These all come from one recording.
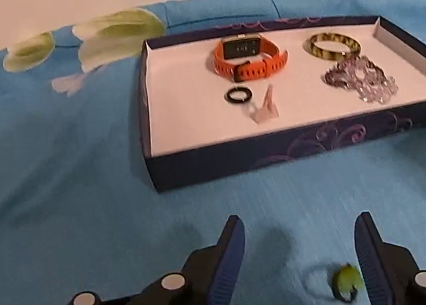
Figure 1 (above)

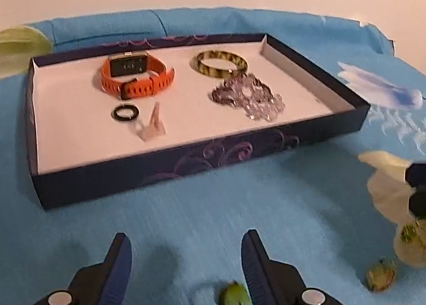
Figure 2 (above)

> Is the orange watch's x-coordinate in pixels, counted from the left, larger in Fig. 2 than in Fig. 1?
no
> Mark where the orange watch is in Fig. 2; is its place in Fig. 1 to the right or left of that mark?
right
